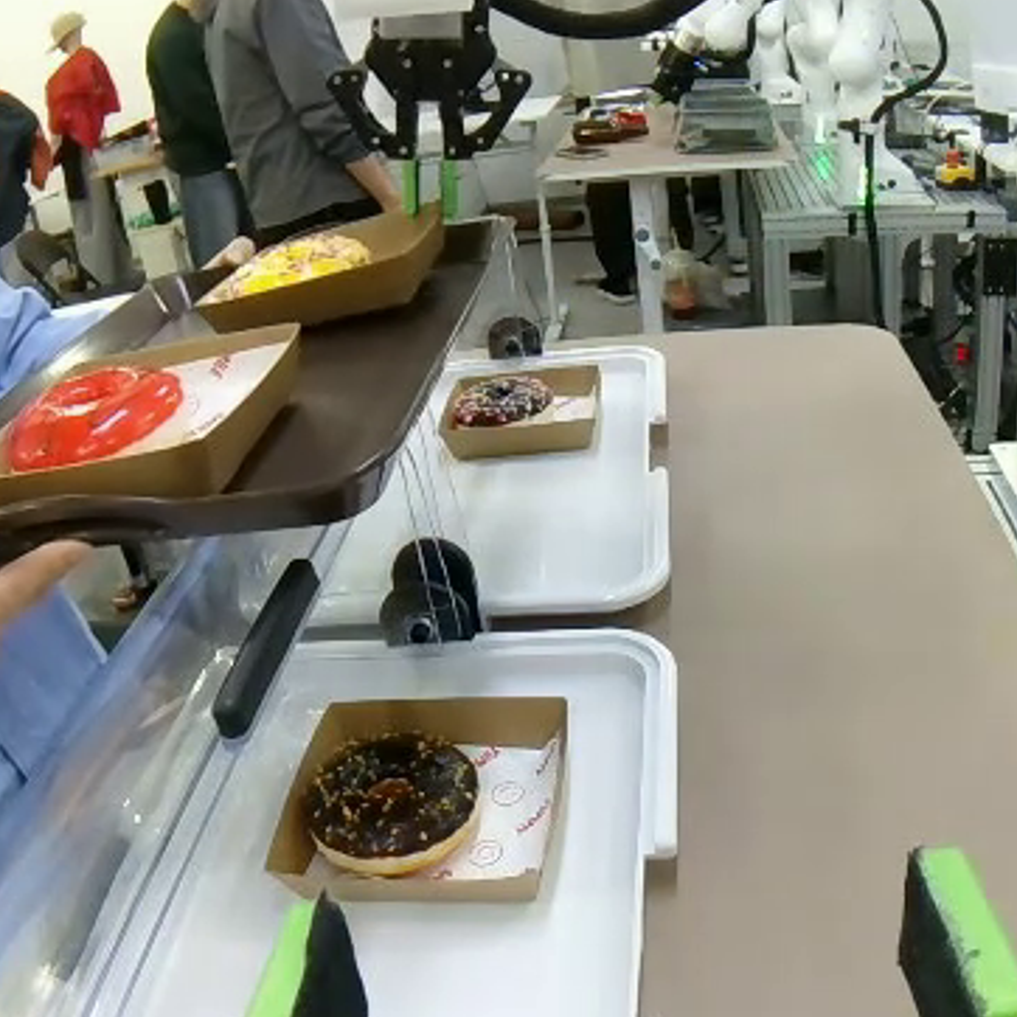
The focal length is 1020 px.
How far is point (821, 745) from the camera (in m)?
0.553
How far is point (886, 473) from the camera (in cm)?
79.8
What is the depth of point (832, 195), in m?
2.219
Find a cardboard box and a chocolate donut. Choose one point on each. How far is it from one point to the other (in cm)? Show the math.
Cardboard box: pixel (501, 723), depth ≈ 57.1 cm
Chocolate donut: pixel (509, 400), depth ≈ 90.8 cm
Gap across the image ≈ 24.9 cm
Depth gap = 90.8 - 57.1 = 33.7 cm
Distance = √(gap across the image² + depth gap²) = √(24.9² + 33.7²) = 41.9 cm
